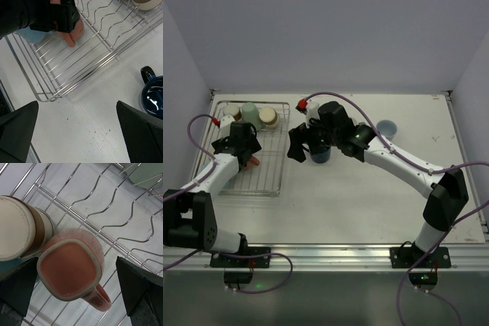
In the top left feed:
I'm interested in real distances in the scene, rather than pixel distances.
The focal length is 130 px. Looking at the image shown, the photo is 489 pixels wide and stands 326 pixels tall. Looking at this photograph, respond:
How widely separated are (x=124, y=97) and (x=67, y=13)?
24.0 centimetres

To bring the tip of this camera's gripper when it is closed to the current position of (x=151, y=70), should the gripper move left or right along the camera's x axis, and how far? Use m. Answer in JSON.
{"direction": "right", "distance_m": 0.148}

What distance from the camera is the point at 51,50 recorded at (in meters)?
0.439

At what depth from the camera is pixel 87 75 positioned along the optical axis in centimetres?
38.9

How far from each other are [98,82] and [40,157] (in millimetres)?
280

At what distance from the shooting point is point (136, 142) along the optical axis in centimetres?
9.7

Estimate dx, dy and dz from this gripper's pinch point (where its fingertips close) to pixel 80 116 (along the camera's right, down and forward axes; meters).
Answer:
(0.003, 0.079, 0.226)

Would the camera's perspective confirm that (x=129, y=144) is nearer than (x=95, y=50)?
Yes

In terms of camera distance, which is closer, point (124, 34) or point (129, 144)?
point (129, 144)

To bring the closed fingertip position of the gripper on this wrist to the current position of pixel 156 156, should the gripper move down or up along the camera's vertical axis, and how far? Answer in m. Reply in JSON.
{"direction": "down", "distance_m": 0.021}

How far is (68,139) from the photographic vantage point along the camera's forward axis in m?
0.374

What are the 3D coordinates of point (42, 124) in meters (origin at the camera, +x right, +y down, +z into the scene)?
(-0.120, 0.132, 0.405)

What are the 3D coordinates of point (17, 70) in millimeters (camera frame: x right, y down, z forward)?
(-226, -38, 467)

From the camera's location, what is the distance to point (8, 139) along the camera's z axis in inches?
3.27

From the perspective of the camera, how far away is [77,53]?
1.348 feet

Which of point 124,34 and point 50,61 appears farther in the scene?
point 50,61

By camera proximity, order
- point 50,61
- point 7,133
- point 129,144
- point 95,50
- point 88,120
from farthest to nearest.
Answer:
1. point 50,61
2. point 95,50
3. point 88,120
4. point 129,144
5. point 7,133

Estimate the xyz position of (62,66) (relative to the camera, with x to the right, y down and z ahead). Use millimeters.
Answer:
(-59, -46, 418)

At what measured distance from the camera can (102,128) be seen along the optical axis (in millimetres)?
352

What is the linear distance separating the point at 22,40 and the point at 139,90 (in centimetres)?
42.3

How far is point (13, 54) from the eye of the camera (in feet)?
1.583

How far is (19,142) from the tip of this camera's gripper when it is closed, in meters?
0.070

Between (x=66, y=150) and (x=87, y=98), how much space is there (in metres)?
0.159

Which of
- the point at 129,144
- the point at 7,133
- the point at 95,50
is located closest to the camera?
the point at 7,133

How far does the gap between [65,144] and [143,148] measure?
0.328 metres

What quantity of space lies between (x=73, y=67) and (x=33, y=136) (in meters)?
0.247

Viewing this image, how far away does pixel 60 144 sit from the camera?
377mm
